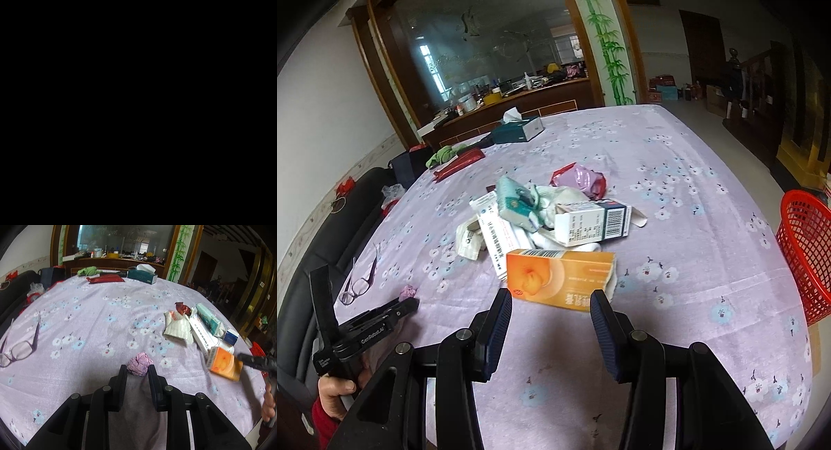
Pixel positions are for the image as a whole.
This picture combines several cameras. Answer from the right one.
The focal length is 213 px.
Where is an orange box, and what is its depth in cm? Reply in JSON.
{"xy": [559, 279], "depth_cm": 18.8}
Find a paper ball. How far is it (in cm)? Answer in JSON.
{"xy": [407, 291], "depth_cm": 27.1}
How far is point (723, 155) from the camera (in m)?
1.470
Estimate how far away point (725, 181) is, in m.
0.239
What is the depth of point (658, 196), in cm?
26.6
